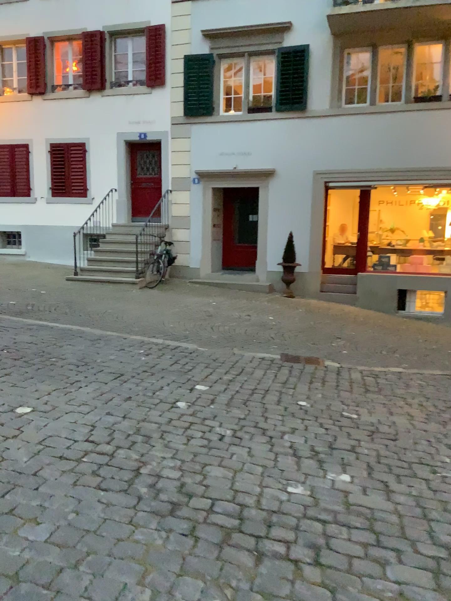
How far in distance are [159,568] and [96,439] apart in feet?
4.32

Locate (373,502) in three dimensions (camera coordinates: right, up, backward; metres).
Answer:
(0.80, -1.12, -2.67)

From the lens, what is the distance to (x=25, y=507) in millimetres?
2312

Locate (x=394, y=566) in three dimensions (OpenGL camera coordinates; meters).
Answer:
(0.73, -1.16, -2.13)

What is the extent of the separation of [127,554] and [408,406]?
3.26m

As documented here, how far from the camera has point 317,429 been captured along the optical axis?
373cm

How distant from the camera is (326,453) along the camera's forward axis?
330 cm

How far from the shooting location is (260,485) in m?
2.75

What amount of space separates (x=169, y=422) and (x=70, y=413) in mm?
705

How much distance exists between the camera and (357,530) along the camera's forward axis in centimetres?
237

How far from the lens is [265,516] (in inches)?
95.6

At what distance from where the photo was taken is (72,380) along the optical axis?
14.2ft

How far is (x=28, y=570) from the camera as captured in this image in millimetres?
1893

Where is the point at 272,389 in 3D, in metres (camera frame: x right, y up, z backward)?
(0.45, -0.90, -4.66)

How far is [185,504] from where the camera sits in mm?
2459
